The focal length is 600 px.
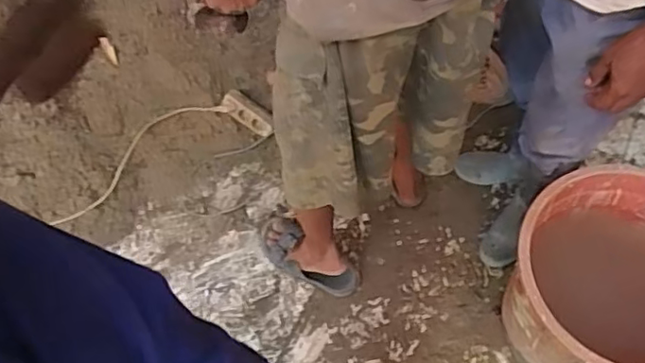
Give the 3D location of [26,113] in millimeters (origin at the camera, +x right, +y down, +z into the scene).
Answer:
(-823, -189, 1725)

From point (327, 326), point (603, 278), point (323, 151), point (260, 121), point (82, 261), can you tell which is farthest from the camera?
point (260, 121)

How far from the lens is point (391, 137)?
1075mm

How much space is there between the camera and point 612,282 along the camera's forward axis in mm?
1344

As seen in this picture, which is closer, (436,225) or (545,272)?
(545,272)

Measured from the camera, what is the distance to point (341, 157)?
1040mm

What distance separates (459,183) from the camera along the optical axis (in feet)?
5.52

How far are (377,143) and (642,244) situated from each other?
0.68m

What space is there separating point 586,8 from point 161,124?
1.29 meters

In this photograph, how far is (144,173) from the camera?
1.79m

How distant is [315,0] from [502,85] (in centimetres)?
102.4

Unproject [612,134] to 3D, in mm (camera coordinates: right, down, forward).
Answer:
(874, -141, 1749)

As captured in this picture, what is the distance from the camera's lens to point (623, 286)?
4.355ft

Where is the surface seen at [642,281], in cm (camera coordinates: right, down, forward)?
(71.7, 22.4, 129.3)

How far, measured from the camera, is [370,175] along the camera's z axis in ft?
3.72

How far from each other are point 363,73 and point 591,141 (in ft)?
1.51

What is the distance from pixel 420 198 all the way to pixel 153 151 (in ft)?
2.62

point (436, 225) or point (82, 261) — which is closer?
point (82, 261)

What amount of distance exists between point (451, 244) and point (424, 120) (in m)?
0.55

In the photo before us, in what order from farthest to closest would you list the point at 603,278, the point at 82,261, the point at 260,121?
the point at 260,121
the point at 603,278
the point at 82,261

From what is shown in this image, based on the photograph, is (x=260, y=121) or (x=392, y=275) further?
(x=260, y=121)

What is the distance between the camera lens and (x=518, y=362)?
1.41 metres

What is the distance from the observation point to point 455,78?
1.03 metres
